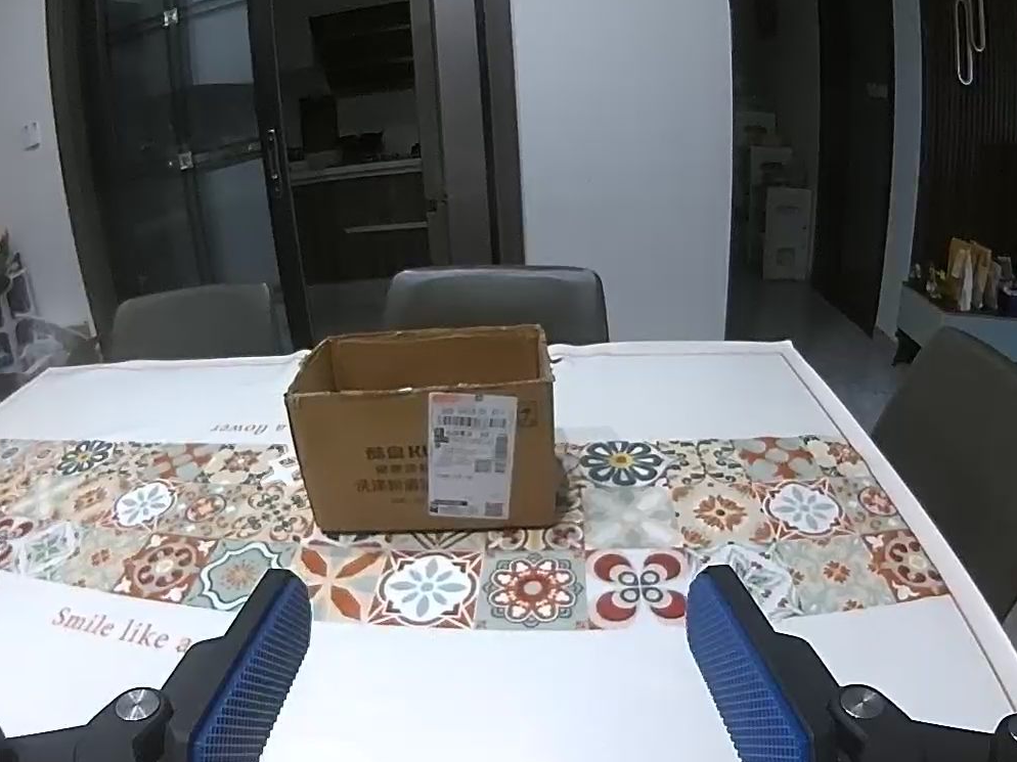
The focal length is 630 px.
> For the shortest reach from an image edge to the patterned tile runner seen at (188, 525), should the arm enter from the right or left edge?
left
> A hand reaching in from which edge of the photo is less likely to knock the patterned tile runner seen at (188, 525), right or left?
right
